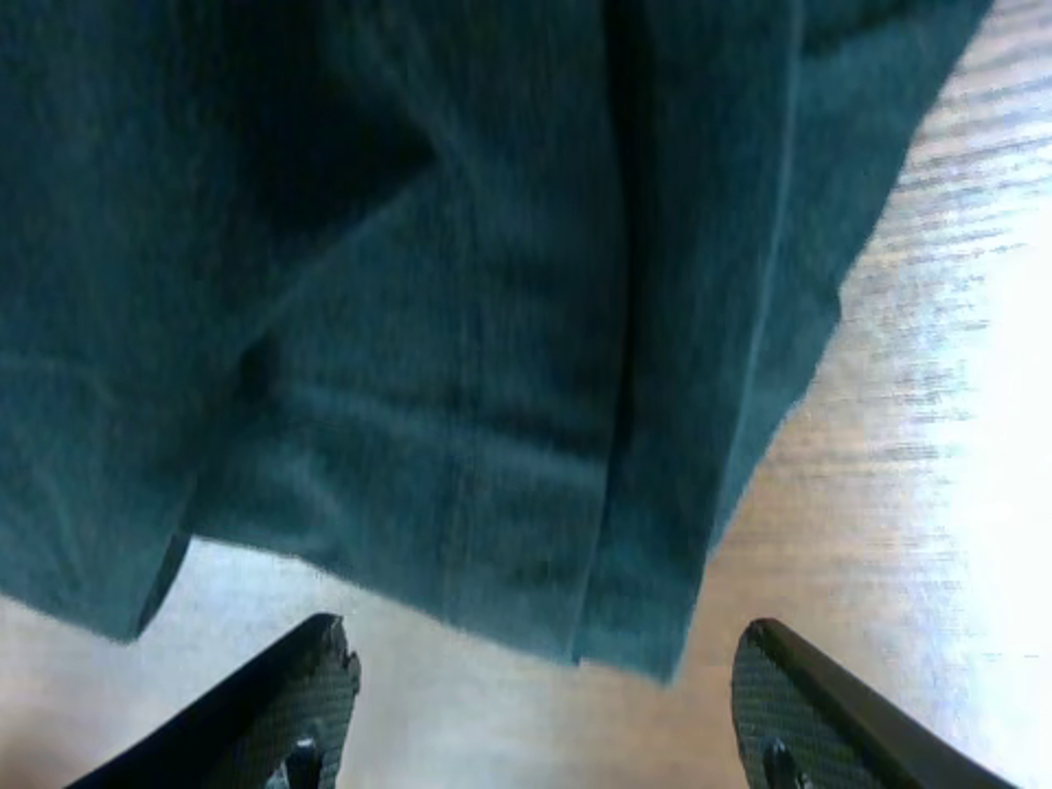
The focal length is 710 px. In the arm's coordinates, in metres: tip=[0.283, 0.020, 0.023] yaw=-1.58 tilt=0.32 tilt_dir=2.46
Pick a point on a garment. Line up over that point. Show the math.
Garment: pixel (345, 277)
Spot straight below the gripper: (563, 555)
Offset right in the picture: about -0.031 m
Offset up in the picture: about 0.040 m
Picture right, in the arm's axes = (cos(yaw), sin(yaw)) = (cos(-1.58), sin(-1.58)) = (-0.009, -1.000)
Picture up, in the arm's axes = (-sin(yaw), cos(yaw)) = (1.000, -0.009)
Move = offset right * picture right + offset up * picture up = -0.031 * (-0.009, -1.000) + 0.040 * (1.000, -0.009) = (0.040, 0.031) m
New position = tip + move = (0.283, 0.020) + (0.040, 0.031) = (0.323, 0.051) m
Distance to move = sqrt(0.040^2 + 0.031^2) = 0.051 m
Already lined up (within 0.02 m)? 0.051 >= 0.02, so no
